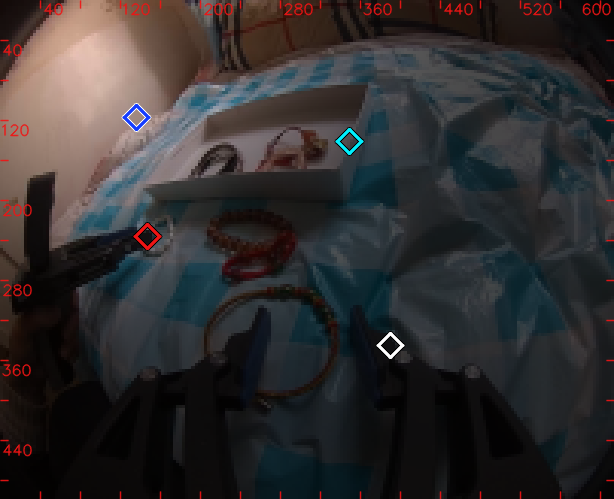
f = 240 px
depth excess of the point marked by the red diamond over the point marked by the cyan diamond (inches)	1.6
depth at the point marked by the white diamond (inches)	3.4
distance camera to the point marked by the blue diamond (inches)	26.6
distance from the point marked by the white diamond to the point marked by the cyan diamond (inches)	6.1
